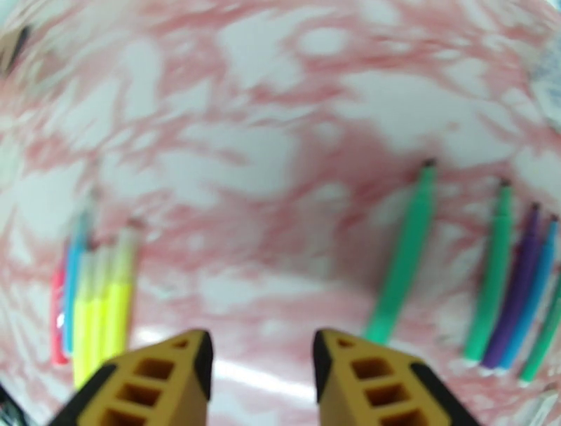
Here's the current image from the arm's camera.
* **the spot at (59, 359) compared to the spot at (352, 363), nearer:** the spot at (352, 363)
* **the spot at (377, 314) depth value:** 148mm
* **range to the spot at (415, 331):** 146mm
* **the spot at (385, 147) depth estimate:** 160mm
